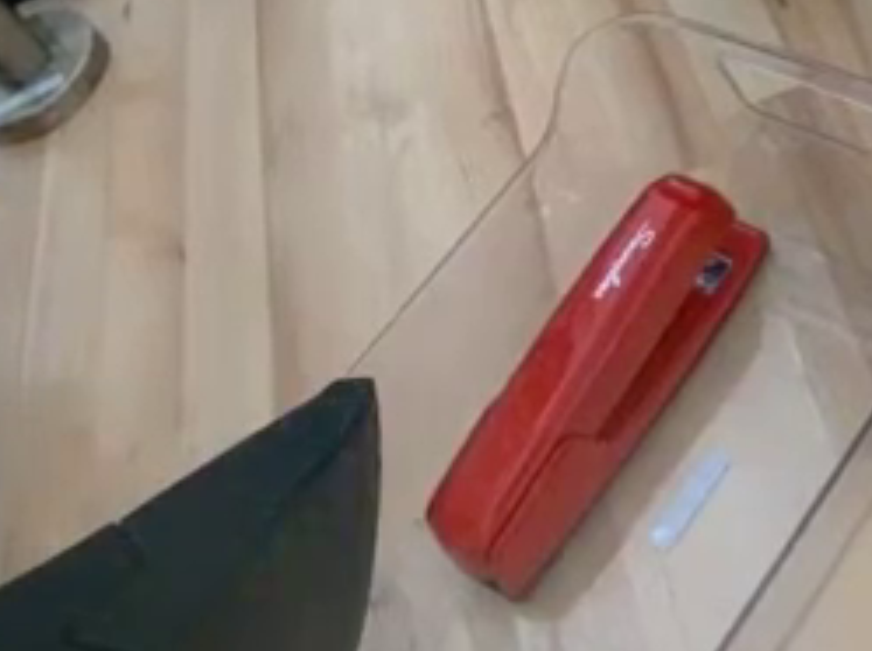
Prompt: Before I go further, how long is the red stapler at (569, 418)?
Response: 0.169m

Prompt: How far away from the viewer does the red stapler at (569, 418) sit?
Response: 0.411m

